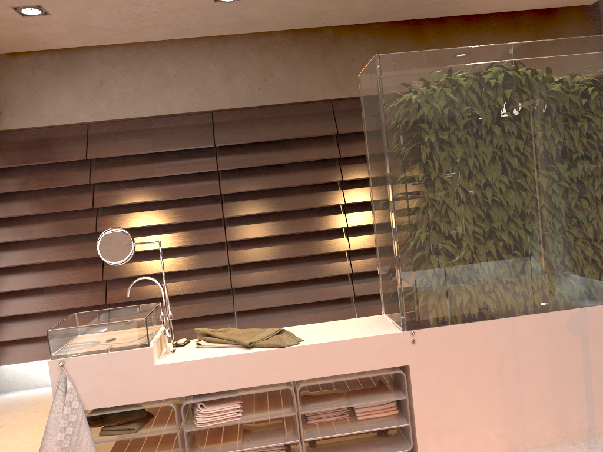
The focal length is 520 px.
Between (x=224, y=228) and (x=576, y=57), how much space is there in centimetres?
284

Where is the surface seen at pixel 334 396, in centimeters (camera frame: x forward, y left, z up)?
(240, -15, -78)

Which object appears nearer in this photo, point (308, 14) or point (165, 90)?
point (308, 14)

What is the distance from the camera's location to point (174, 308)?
13.7ft

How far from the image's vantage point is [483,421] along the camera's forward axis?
234 cm

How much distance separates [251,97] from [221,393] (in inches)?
102

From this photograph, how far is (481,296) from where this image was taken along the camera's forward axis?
2.31 metres

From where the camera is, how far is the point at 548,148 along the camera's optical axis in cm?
230

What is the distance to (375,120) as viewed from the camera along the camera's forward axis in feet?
7.63

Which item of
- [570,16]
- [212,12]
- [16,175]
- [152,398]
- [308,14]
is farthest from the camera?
[570,16]

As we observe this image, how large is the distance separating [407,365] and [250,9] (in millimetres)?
2463

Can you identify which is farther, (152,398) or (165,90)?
(165,90)

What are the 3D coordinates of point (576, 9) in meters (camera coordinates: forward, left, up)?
(4.39, -2.31, 1.82)

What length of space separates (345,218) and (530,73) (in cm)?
216

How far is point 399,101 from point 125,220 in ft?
8.63

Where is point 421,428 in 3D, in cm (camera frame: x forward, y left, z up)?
(232, -53, -90)

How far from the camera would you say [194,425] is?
2255mm

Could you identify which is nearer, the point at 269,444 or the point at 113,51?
the point at 269,444

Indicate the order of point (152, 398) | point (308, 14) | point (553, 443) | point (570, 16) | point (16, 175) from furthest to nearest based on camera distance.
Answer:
point (570, 16), point (16, 175), point (308, 14), point (553, 443), point (152, 398)

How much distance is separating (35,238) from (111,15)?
1809 millimetres

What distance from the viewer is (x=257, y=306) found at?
419 centimetres

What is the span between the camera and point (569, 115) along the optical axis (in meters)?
2.30

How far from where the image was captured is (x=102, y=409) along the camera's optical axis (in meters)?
2.22
